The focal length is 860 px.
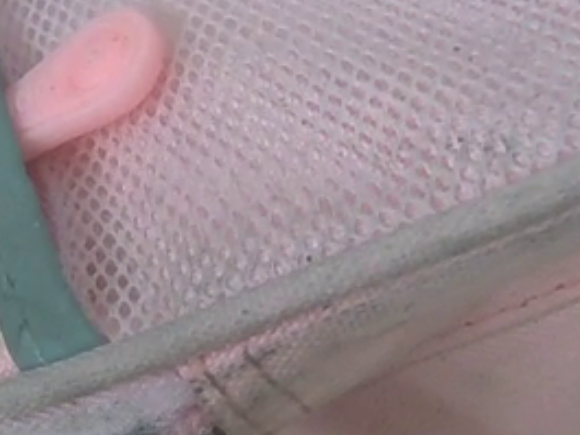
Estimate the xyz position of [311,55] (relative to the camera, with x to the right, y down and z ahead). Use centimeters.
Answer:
(0.2, -1.7, 9.5)

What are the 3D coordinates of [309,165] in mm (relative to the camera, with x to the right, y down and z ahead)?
(2, -5, 89)

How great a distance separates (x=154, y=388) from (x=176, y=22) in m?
0.043

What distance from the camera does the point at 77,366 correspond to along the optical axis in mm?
86

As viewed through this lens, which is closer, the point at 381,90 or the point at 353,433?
the point at 381,90

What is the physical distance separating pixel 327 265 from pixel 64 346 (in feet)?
0.094

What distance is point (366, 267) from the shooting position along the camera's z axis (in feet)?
0.271

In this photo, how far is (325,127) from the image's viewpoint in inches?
3.55

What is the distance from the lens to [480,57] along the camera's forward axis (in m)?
0.088

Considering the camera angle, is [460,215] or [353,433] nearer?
[460,215]

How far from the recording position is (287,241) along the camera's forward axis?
0.085m

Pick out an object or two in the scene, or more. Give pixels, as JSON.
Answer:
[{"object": "mesh pocket", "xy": [381, 51]}]

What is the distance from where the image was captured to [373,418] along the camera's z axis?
0.113 m

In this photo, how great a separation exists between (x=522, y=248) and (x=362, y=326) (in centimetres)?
1.7

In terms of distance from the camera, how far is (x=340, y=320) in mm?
85

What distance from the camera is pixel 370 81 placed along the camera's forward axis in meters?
0.091
